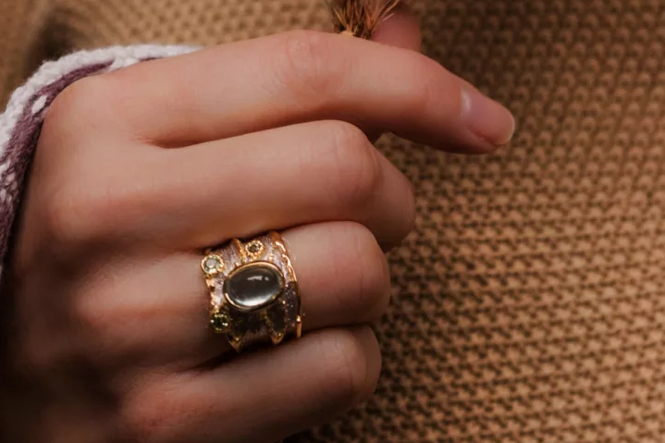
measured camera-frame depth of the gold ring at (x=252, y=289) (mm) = 283
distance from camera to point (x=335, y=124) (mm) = 291
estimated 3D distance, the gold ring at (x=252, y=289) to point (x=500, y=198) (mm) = 79
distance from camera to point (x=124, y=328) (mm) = 293
